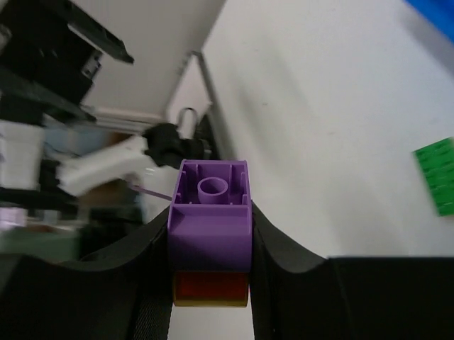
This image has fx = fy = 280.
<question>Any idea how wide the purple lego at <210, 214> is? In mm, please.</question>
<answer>About 32 mm.</answer>
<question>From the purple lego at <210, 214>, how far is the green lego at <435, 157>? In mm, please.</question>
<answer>About 239 mm.</answer>
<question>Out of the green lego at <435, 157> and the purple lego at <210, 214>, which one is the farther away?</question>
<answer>The green lego.</answer>
